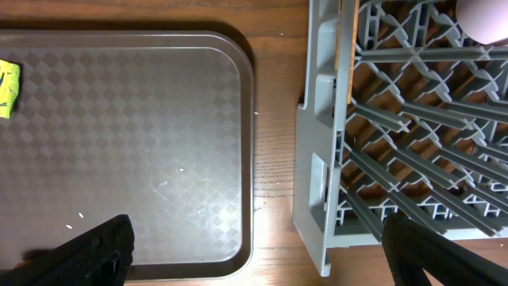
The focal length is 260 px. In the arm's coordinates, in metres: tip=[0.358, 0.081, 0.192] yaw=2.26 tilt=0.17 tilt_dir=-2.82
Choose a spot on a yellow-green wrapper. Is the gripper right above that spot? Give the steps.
Yellow-green wrapper: pixel (13, 86)
Going straight down, the gripper lands at: (241, 125)
Error right in the picture: about -0.230 m
Error up in the picture: about 0.043 m
Picture right, in the arm's axes = (cos(yaw), sin(yaw)) = (cos(2.26), sin(2.26)) = (-0.636, 0.772)
Picture up, in the arm's axes = (-sin(yaw), cos(yaw)) = (-0.772, -0.636)
Move = error right * picture right + error up * picture up = -0.230 * (-0.636, 0.772) + 0.043 * (-0.772, -0.636) = (0.113, -0.205) m
Target = tip + move = (0.358, 0.081) + (0.113, -0.205) = (0.471, -0.124) m
Length of the move = sqrt(0.113^2 + (-0.205)^2) = 0.234 m
Lined up (within 0.02 m)? 0.234 >= 0.02, so no
